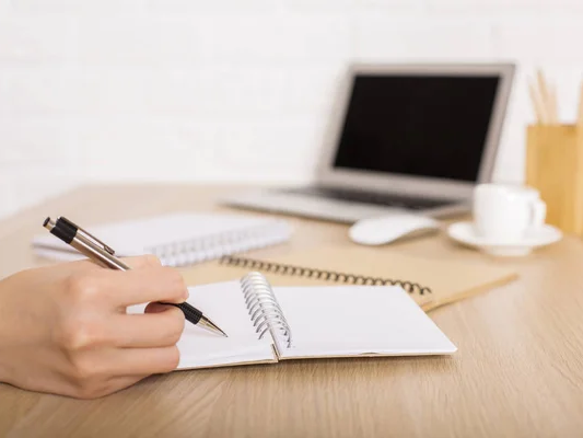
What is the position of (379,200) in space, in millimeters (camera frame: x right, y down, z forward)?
(147, -30, 1296)

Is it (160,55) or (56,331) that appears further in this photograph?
(160,55)

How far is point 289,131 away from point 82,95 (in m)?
0.42

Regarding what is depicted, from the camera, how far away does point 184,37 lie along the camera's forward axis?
1522 millimetres

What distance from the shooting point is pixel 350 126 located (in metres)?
1.48

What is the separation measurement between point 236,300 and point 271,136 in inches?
34.5

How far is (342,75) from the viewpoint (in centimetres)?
153

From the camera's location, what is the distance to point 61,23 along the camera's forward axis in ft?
4.99

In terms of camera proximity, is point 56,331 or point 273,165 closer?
point 56,331

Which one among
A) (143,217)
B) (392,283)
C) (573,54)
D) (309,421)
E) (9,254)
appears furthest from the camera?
(573,54)

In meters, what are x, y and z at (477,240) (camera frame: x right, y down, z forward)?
(0.24, 0.03, 1.00)

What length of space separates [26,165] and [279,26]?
590mm

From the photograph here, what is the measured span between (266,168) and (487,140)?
1.61 ft

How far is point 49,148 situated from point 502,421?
4.16ft

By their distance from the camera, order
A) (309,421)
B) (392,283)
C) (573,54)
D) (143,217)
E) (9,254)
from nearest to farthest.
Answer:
(309,421) < (392,283) < (9,254) < (143,217) < (573,54)

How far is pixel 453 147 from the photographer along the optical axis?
4.30 feet

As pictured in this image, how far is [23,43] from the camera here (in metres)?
1.53

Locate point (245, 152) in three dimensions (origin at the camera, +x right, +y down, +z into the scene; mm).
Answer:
(-94, -135, 1569)

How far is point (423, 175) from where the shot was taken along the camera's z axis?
52.8 inches

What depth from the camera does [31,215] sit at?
1.26 meters

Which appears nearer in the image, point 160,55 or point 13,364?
point 13,364

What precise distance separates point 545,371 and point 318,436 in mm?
204

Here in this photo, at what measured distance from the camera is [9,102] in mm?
1556
